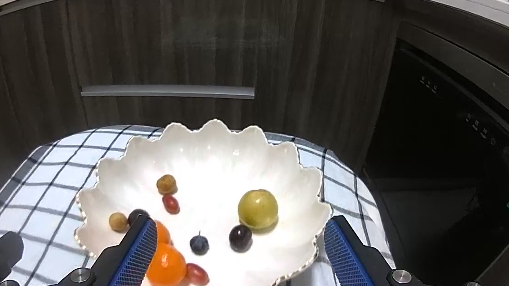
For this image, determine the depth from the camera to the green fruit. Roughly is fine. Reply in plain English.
Approximately 31 cm.
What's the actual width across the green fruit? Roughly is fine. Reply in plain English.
I'd estimate 5 cm.
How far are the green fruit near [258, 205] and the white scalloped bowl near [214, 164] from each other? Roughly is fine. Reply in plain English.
That's roughly 12 cm.
